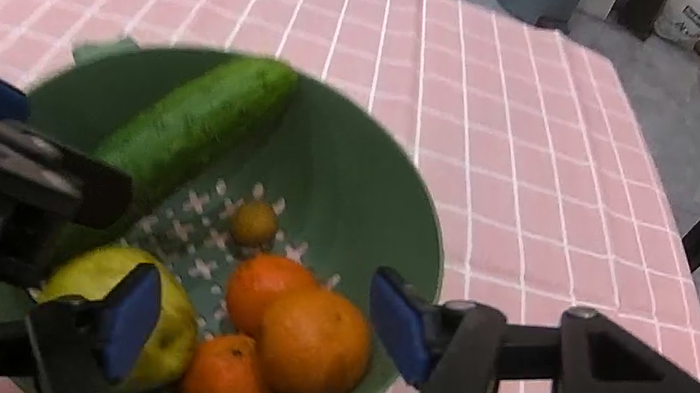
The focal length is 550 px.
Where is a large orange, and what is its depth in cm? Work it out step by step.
Position in the image: (313, 340)
Endpoints: (258, 347), (370, 347)
Span in the image = 370 − 258 = 112 px
True span ≈ 4.2 cm
Depth = focal length × true span ÷ span in the image = 550 × 4.2 ÷ 112 = 20.6 cm
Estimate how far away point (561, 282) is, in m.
0.31
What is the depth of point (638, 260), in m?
0.33
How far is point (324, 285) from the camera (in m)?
0.28
